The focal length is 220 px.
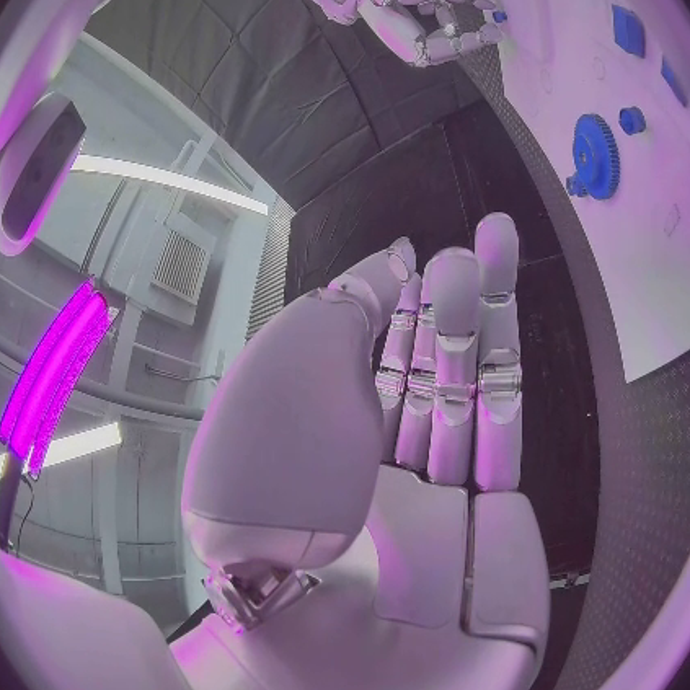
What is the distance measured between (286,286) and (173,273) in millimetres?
1119

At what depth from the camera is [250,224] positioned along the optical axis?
6.486 ft

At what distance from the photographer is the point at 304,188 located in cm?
135.6

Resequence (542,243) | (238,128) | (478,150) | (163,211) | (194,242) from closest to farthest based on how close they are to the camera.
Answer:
(542,243)
(478,150)
(238,128)
(163,211)
(194,242)

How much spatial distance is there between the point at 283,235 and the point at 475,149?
1.284 metres

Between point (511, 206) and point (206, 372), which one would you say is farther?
point (206, 372)

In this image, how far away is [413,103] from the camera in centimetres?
89.1

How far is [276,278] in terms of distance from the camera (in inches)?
54.65

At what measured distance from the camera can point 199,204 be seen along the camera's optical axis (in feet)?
5.788

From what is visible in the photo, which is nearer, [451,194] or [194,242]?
[451,194]

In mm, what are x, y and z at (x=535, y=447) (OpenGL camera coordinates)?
(653, -292, -561)

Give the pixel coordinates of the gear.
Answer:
[594, 152]

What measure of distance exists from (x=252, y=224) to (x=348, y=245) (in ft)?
4.554

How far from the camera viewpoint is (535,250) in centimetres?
63.8

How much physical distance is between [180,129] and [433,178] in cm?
242.8

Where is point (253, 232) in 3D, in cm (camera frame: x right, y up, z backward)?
(-87.2, 85.0, -189.0)

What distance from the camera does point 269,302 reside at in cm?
136.4

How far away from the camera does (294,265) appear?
130.5 cm
